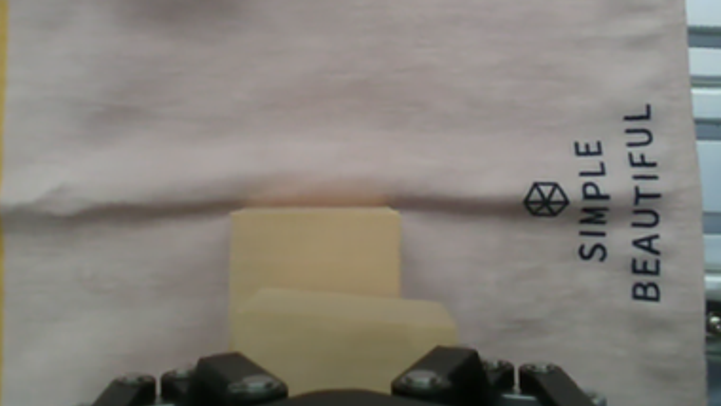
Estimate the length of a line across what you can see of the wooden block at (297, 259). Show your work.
Real size ≈ 5.9 cm
Endpoints: (229, 260), (398, 258)
Size in the image = √((398 - 229)² + (260 - 258)²) = 169 px
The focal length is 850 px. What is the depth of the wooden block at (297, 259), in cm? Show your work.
Depth = focal length · real size / size in the image = 850 · 5.9 / 169 = 29.7 cm
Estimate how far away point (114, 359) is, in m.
0.35
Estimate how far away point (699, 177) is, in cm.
35.9
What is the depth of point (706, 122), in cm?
37.2
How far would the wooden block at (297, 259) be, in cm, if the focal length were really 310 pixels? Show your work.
Depth = focal length · real size / size in the image = 310 · 5.9 / 169 = 10.8 cm
